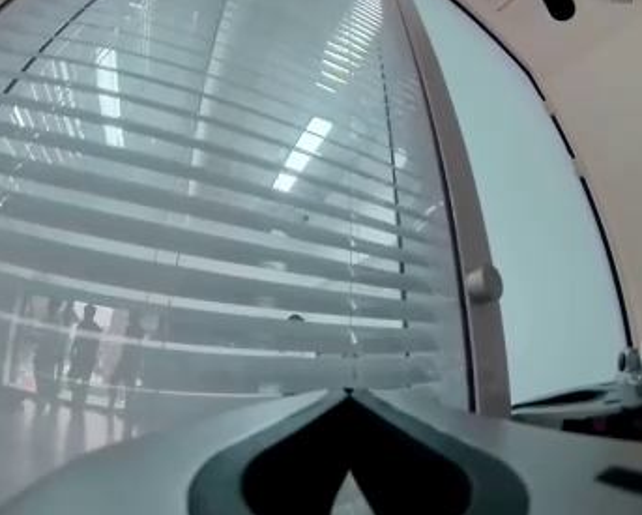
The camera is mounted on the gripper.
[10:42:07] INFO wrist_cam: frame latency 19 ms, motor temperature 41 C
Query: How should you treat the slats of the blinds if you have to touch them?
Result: Gently, so they don't bend.
Query: camera to point <566, 414> distance pls
Result: 0.153m
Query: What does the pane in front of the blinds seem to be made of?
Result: It seems to be made of glass, as it is see-through and shows reflections.
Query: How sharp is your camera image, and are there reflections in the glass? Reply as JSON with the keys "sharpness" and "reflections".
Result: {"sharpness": "somewhat soft", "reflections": true}
Query: Find the depth of the knob at <485, 283>.
Result: 0.198m
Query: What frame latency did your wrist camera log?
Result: 19 ms
Query: Tell me which of point <193, 354> and point <590, 132> is more distant from the lens.
Result: point <590, 132>
